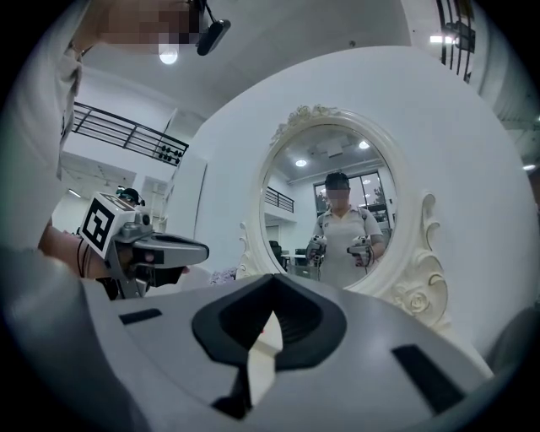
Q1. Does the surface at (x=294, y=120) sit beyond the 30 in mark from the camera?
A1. No

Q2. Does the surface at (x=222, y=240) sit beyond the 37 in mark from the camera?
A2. No

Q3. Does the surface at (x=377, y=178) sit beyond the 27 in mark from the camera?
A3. No

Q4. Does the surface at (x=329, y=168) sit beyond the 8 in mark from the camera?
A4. Yes

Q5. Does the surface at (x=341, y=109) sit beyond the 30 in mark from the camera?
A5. No

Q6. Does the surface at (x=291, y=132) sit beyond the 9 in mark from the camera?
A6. Yes

